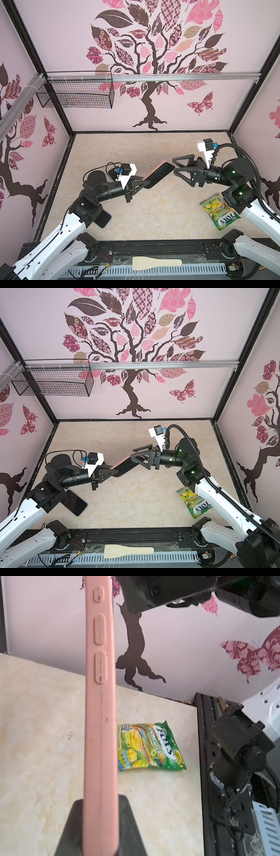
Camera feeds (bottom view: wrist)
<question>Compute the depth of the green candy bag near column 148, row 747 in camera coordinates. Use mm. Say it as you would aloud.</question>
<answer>Five hundred thirty-six millimetres</answer>
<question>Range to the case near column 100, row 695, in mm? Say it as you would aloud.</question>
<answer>Seventy-eight millimetres</answer>
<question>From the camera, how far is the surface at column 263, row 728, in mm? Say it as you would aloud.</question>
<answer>Four hundred thirty-nine millimetres</answer>
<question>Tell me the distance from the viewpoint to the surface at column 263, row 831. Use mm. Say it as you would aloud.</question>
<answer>Four hundred eighty-four millimetres</answer>
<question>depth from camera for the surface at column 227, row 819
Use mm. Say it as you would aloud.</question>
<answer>Four hundred seventy-six millimetres</answer>
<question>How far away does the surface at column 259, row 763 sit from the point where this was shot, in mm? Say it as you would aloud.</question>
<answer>Four hundred seventy-two millimetres</answer>
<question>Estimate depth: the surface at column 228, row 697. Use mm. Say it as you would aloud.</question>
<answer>Eight hundred one millimetres</answer>
